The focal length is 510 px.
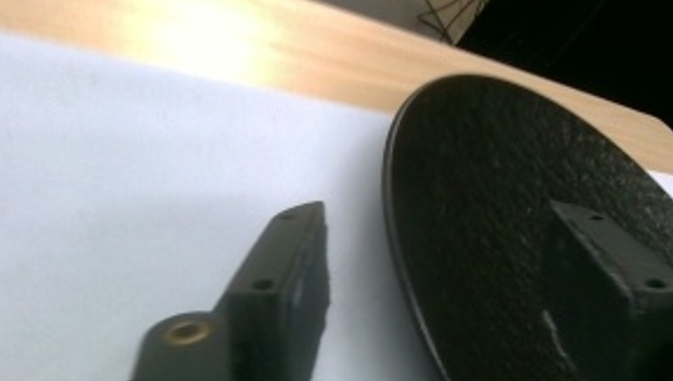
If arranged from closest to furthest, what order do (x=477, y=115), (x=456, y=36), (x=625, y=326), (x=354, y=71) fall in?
(x=625, y=326) → (x=477, y=115) → (x=354, y=71) → (x=456, y=36)

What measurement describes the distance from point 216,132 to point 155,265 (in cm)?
4.9

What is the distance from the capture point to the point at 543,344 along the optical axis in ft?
0.51

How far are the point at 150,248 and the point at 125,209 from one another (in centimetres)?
1.2

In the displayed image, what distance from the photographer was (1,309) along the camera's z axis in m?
0.10

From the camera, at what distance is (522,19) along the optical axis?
130.2 centimetres

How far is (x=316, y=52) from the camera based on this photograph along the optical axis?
0.826 feet

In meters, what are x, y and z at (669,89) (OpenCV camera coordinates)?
(0.748, -0.227, 1.074)

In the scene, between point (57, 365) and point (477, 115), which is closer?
point (57, 365)

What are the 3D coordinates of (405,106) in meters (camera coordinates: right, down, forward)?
(0.024, -0.028, 0.172)

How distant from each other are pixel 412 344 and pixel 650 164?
13.91 inches

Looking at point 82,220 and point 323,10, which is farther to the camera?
point 323,10

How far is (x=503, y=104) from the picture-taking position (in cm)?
22.0

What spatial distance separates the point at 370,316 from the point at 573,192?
0.13 m

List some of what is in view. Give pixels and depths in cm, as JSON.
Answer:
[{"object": "dark plate", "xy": [501, 220], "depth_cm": 18.3}]

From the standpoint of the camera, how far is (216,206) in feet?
0.46

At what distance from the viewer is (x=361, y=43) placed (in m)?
0.28

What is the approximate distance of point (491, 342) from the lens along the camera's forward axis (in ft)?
0.47
